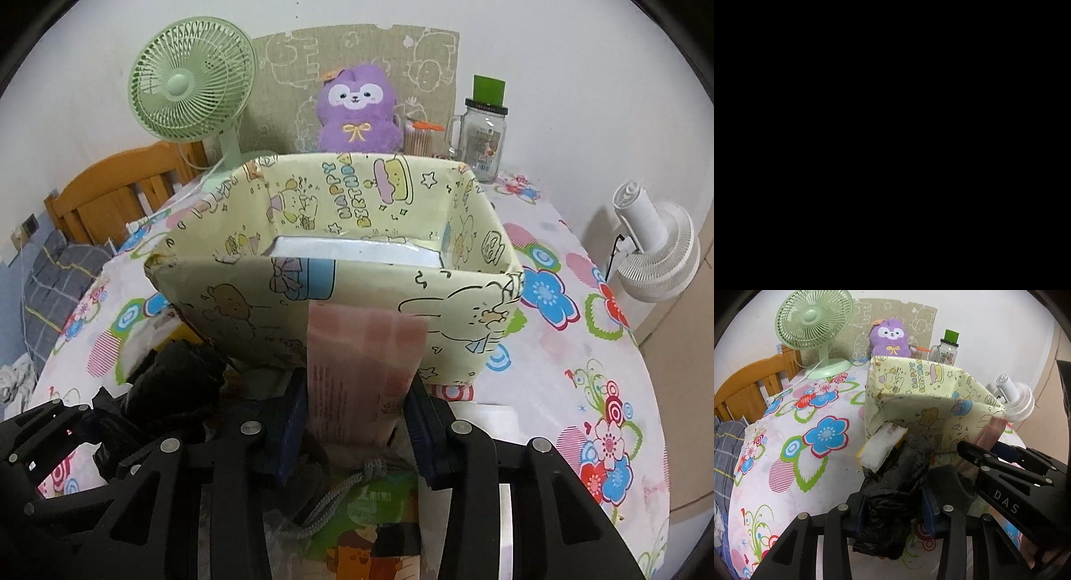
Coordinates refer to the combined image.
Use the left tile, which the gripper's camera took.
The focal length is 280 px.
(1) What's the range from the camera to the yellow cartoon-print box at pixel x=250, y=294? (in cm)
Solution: About 11.8 cm from the camera.
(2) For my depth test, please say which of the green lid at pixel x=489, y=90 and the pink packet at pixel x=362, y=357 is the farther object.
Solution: The green lid is the farther one.
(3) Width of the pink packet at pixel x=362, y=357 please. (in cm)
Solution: Somewhere near 3.9 cm.
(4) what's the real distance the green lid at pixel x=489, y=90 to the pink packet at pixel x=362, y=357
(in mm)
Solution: It comes to 442 mm.
